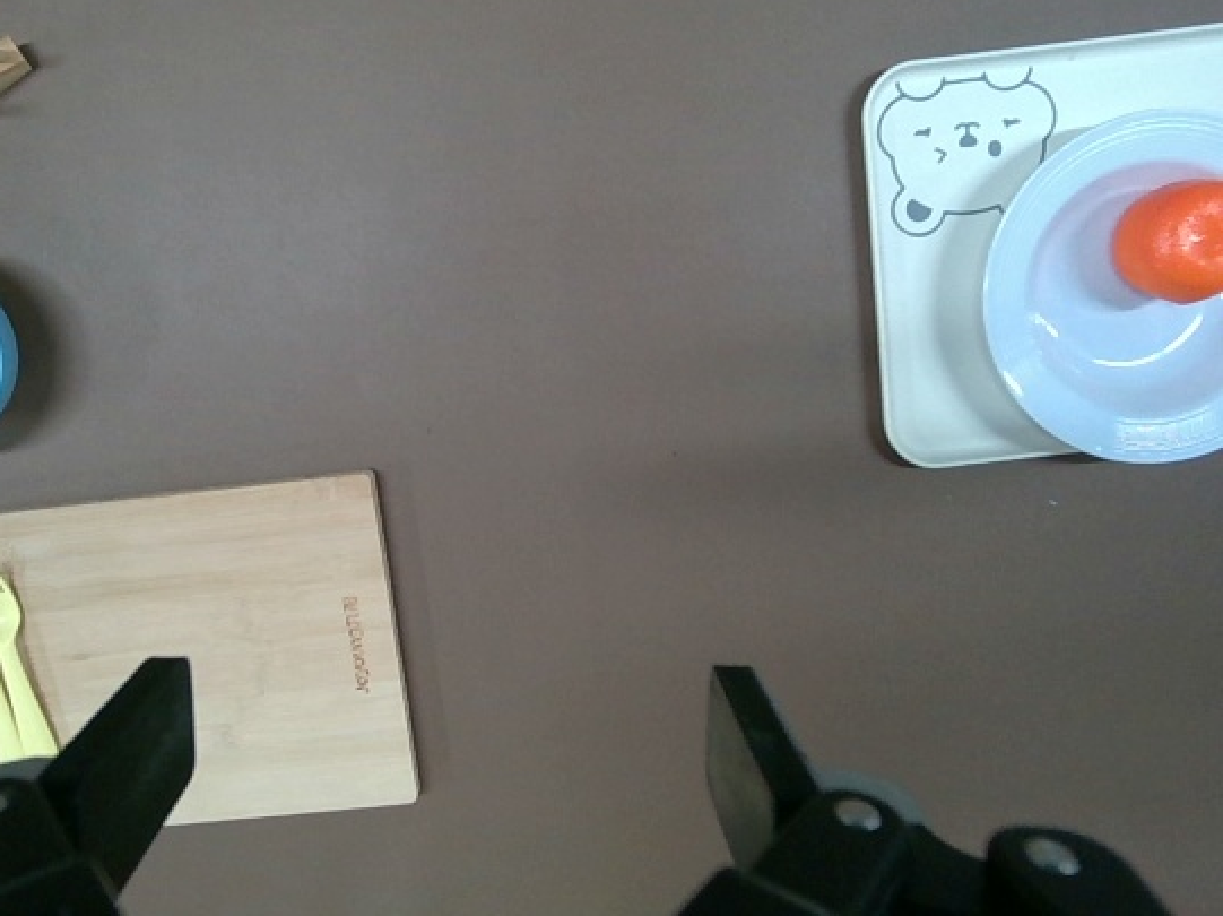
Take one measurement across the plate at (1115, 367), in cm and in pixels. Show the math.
Actual size ≈ 21.5 cm
Opposite edges: (1103, 125), (1103, 455)
Size in pixels = 455 − 125 = 330 px
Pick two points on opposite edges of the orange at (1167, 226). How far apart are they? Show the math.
Actual size ≈ 6.9 cm
Opposite edges: (1167, 186), (1167, 299)
Size in pixels = 299 − 186 = 113 px
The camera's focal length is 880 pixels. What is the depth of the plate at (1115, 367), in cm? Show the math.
Distance = focal length × actual size ÷ size in pixels = 880 × 21.5 ÷ 330 = 57.3 cm
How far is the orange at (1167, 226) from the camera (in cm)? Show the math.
Distance = focal length × actual size ÷ size in pixels = 880 × 6.9 ÷ 113 = 53.7 cm
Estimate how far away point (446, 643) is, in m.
0.617
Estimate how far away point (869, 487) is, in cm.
59.7
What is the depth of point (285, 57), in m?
0.575
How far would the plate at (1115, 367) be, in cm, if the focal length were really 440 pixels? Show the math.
Distance = focal length × actual size ÷ size in pixels = 440 × 21.5 ÷ 330 = 28.7 cm
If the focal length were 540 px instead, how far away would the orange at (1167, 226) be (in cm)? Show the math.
Distance = focal length × actual size ÷ size in pixels = 540 × 6.9 ÷ 113 = 33.0 cm
